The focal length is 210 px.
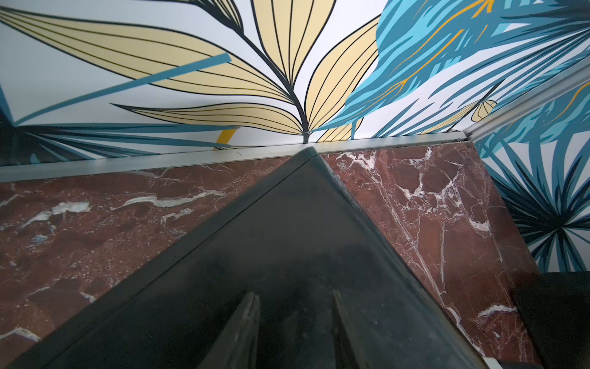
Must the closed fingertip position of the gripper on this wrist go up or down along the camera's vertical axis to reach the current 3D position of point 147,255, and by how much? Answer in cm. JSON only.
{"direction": "down", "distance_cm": 3.0}

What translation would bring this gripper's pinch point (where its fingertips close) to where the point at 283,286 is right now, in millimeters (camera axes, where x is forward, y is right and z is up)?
(14, -6, 0)

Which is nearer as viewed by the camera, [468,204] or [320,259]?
[320,259]

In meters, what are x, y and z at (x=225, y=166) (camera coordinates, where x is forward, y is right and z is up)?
(0.314, -0.105, 0.024)

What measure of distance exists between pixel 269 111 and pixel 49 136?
0.247m

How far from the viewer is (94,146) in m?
0.258

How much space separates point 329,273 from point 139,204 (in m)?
0.260

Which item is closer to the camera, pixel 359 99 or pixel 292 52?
pixel 292 52

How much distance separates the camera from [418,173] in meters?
0.448

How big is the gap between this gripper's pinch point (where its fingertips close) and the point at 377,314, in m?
0.062

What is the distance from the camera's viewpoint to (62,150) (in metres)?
0.249

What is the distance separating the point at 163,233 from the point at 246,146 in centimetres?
17.2

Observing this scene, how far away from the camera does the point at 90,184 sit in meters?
0.252

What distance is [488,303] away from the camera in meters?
0.390

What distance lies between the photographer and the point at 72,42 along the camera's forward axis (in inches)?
6.26

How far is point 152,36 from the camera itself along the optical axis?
0.560ft

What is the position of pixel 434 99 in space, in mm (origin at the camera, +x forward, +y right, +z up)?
(397, 270, 151)

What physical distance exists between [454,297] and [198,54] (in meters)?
0.514

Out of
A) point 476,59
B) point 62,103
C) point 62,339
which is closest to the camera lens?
point 62,339

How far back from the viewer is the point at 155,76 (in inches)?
7.92

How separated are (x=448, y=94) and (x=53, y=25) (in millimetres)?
533

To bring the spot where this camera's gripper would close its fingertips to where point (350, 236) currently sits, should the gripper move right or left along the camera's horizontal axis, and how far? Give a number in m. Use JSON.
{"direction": "right", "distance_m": 0.035}

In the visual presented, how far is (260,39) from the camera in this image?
0.653 ft

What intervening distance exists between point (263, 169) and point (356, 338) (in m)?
0.284

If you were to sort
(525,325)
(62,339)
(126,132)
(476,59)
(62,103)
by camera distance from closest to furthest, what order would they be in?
1. (62,339)
2. (62,103)
3. (126,132)
4. (476,59)
5. (525,325)

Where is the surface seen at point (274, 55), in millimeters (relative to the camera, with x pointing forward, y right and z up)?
(219, -21, 127)

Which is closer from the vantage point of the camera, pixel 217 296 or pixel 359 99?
pixel 217 296
